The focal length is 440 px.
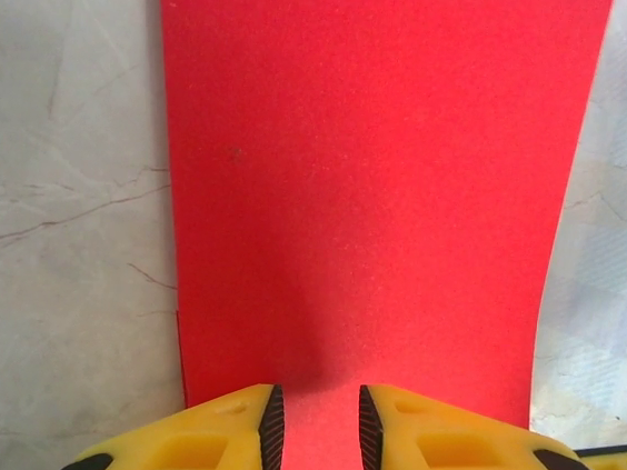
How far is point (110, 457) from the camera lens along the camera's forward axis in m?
0.062

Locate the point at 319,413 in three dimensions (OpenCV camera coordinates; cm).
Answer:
(0.2, 4.5, 10.9)

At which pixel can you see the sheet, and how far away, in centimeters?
(380, 196), 10.5 centimeters

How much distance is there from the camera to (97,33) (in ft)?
0.213

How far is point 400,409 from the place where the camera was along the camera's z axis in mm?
76

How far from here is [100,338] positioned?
0.076 m

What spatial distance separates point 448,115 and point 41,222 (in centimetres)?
9.4

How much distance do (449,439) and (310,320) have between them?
41 millimetres

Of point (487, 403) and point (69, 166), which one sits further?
point (487, 403)

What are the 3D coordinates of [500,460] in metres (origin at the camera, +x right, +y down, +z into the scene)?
(0.027, 0.032, 0.061)

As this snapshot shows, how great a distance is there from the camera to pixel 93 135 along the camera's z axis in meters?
0.068

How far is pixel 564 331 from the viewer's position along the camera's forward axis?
0.720 ft

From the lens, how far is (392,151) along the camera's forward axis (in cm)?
10.4

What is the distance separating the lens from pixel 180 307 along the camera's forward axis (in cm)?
8.4

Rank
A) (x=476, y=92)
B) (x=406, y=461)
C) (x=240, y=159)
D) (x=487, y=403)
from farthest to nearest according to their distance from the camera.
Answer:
(x=487, y=403)
(x=476, y=92)
(x=240, y=159)
(x=406, y=461)

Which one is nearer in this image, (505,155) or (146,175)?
(146,175)

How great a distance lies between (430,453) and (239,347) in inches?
1.70

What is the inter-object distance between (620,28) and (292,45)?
0.161 m
